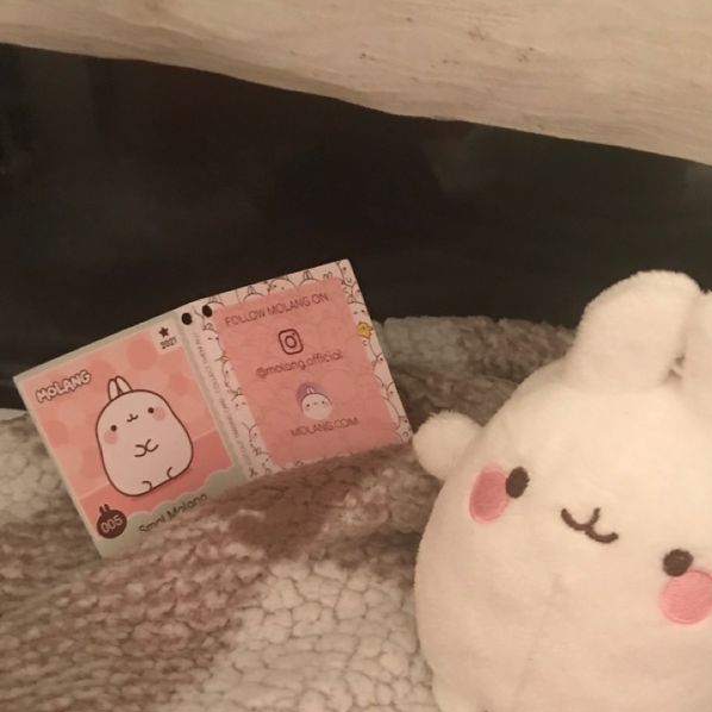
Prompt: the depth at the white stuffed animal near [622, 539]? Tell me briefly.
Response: 44.6 centimetres, roughly.

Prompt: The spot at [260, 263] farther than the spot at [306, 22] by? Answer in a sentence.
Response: My estimate is 9.2 centimetres.

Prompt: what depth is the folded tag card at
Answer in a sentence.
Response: I'd say 57.2 centimetres.

